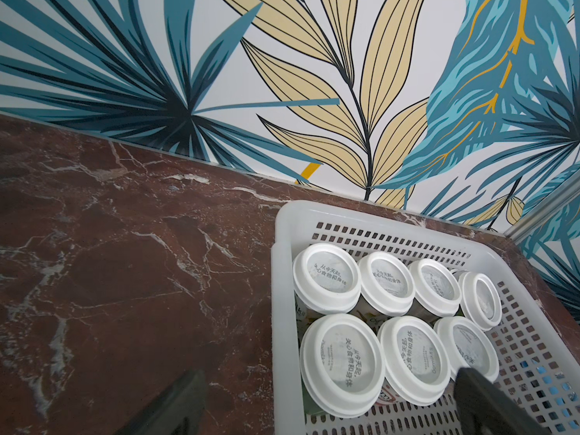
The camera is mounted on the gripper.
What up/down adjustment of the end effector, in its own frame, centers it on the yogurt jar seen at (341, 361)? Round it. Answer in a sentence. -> Go 4in down.
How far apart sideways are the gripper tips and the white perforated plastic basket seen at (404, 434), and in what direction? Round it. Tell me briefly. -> About 3in to the right.
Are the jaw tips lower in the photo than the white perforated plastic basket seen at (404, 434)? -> No.
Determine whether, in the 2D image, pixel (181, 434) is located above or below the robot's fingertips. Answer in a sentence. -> Pixel (181, 434) appears below the robot's fingertips in the 2D image.
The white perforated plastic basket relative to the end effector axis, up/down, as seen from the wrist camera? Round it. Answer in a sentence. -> Move 8in down.
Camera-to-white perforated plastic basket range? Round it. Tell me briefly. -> Roughly 11in.
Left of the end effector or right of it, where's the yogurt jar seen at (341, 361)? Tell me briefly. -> Easy: right.
